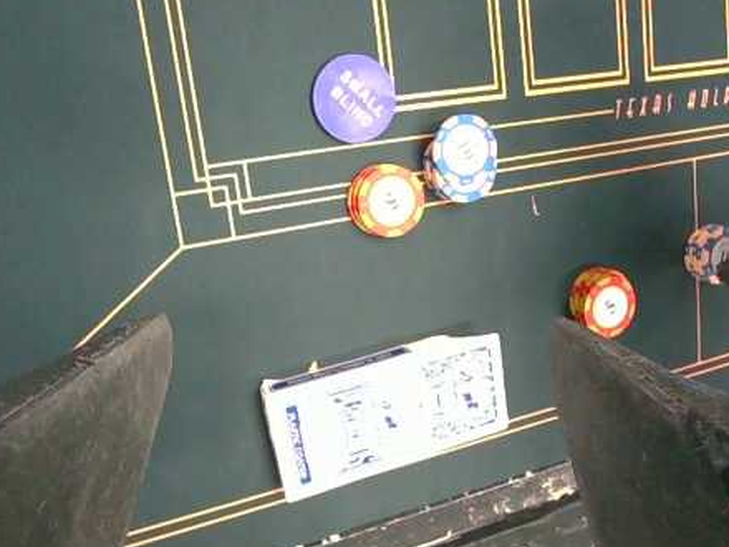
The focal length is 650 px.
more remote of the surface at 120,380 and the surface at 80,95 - the surface at 80,95
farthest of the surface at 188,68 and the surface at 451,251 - the surface at 451,251
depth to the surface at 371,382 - 370 mm
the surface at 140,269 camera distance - 335 mm
